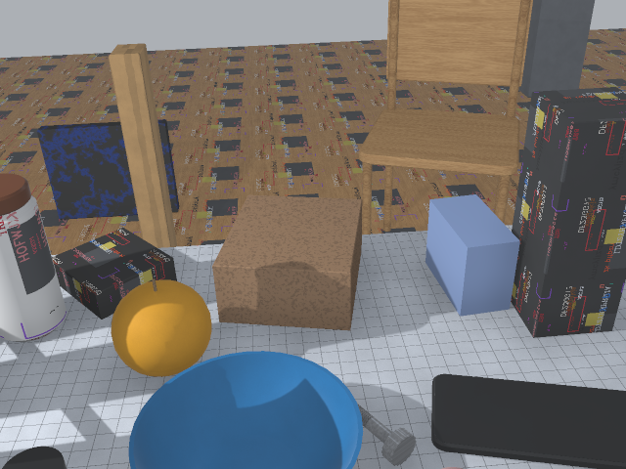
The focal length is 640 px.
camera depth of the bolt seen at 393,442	43 centimeters
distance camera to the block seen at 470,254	55 centimeters
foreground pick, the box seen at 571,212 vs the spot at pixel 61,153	The box seen at 571,212
